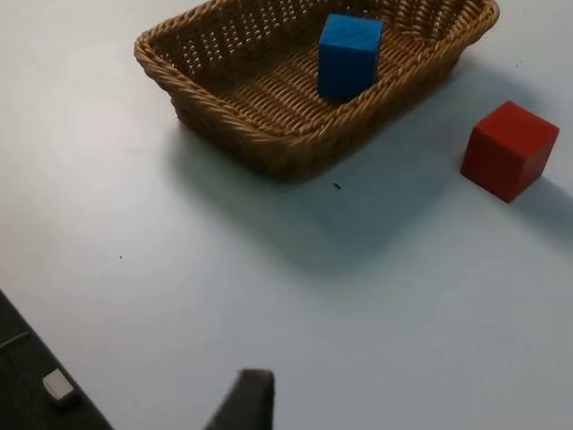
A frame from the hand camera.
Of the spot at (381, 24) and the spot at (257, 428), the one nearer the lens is the spot at (257, 428).
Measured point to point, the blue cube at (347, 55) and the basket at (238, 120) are 0.134 metres apart.
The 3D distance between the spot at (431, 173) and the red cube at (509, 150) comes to 0.072 metres.
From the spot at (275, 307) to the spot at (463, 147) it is 0.235 metres.
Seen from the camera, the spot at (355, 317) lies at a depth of 0.461 metres.
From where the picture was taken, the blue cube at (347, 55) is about 0.575 metres away.
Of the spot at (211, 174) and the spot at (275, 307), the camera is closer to the spot at (275, 307).
